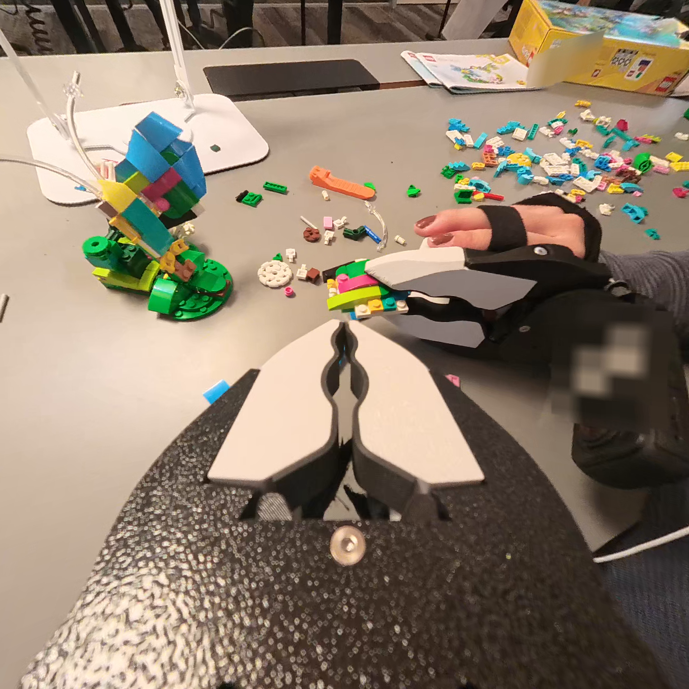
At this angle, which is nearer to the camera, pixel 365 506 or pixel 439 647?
pixel 439 647

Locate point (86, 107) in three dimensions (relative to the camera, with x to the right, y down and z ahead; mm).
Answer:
(-316, -290, 353)

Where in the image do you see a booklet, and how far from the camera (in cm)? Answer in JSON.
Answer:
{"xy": [469, 70], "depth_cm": 50.3}

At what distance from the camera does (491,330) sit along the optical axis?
199mm

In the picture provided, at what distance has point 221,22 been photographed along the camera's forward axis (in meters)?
1.31

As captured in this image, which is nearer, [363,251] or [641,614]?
[641,614]

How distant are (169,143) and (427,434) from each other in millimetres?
224

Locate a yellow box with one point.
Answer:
[596, 48]

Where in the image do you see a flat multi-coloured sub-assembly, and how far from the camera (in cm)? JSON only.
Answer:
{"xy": [354, 293], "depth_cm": 17.6}

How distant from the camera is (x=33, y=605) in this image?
0.14m

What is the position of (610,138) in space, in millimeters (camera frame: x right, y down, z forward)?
(384, -297, 417)

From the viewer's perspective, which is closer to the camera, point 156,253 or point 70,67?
point 156,253

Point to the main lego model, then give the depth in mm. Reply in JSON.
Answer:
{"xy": [149, 223], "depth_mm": 185}

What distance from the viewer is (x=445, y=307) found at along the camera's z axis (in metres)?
0.19

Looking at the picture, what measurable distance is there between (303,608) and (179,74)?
496mm

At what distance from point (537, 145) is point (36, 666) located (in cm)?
65.0

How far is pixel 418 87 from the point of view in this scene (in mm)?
464

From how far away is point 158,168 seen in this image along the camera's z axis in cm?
17.7

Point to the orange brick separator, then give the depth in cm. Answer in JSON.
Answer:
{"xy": [341, 184], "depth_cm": 31.5}

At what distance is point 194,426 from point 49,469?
0.17 meters

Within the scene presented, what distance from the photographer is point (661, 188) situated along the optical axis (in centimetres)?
37.7

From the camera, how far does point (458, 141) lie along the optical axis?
377 mm
